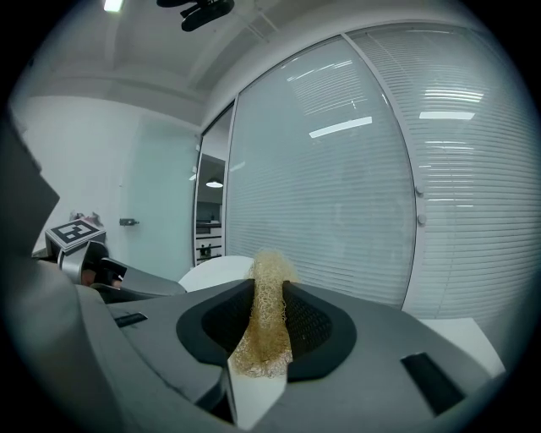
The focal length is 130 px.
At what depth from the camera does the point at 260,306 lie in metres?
0.093

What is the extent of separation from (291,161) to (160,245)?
171.0cm

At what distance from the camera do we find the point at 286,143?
2.017 feet

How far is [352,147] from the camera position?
1.339ft

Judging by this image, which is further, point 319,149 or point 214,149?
point 214,149

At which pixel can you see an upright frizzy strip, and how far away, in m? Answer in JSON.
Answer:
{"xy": [265, 312], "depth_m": 0.091}

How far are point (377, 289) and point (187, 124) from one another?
2.514 m

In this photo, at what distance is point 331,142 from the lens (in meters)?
0.462

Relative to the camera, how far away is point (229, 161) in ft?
3.209

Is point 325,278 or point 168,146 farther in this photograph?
point 168,146

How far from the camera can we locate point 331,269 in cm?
44.6

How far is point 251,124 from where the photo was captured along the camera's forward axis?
0.823 m

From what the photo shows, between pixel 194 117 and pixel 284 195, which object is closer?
pixel 284 195

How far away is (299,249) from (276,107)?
0.850 metres

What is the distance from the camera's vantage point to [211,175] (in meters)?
2.594

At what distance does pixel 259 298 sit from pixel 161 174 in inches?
73.14

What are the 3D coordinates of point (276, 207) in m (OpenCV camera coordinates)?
(0.029, -0.037, 0.639)

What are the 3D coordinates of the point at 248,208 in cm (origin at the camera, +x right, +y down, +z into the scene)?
(-13.7, -4.1, 78.1)
